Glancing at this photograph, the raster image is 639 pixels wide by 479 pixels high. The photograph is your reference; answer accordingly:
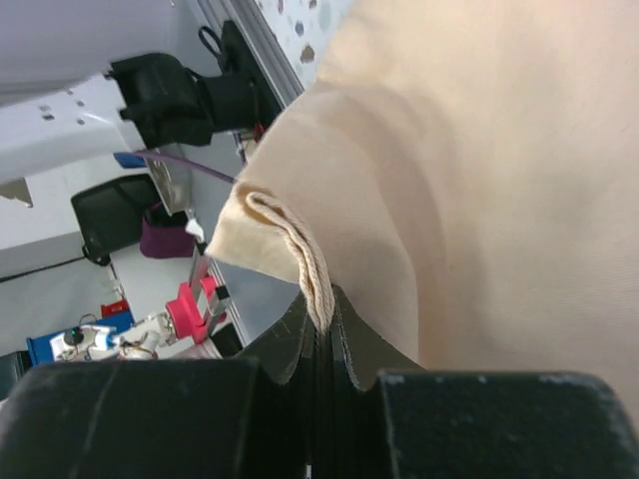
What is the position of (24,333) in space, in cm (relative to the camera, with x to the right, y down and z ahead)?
(-172.3, 50.1, 220.5)

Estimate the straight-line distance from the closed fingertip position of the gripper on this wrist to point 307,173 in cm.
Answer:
4.6

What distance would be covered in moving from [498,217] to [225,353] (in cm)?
99.6

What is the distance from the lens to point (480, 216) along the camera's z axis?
192 mm

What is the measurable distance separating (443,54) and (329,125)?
63mm

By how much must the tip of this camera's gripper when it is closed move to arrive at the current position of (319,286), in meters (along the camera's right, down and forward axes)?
(-0.001, -0.006, -0.034)

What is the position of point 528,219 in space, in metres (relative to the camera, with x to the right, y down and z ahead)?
(0.091, -0.012, 0.176)

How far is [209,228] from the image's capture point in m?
0.83

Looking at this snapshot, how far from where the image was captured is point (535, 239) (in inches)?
6.91

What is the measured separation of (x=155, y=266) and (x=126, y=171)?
624 mm

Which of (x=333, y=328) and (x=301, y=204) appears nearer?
(x=333, y=328)

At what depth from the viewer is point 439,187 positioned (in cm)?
19.8

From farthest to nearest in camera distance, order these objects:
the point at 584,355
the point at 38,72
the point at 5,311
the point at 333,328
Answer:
the point at 5,311
the point at 38,72
the point at 584,355
the point at 333,328

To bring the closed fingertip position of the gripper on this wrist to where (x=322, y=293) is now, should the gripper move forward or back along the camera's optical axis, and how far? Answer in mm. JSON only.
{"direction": "back", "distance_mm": 34}

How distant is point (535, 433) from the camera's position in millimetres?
30

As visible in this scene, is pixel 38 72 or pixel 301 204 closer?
pixel 301 204

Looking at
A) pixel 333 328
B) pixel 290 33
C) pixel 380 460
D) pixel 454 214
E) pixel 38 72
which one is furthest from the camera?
pixel 38 72

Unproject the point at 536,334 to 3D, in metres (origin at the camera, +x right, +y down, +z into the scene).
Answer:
(0.097, 0.041, 0.180)

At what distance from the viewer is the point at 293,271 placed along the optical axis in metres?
0.14

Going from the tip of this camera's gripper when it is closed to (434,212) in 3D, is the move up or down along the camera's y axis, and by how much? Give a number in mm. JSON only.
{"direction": "up", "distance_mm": 35}

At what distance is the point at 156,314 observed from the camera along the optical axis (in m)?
1.08

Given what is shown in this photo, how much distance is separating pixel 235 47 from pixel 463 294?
40.9 centimetres

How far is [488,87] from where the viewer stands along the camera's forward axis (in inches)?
6.77

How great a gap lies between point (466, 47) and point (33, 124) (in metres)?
0.37

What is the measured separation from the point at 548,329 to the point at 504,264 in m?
0.04

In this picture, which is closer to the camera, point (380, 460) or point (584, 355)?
point (380, 460)

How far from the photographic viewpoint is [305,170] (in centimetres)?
15.1
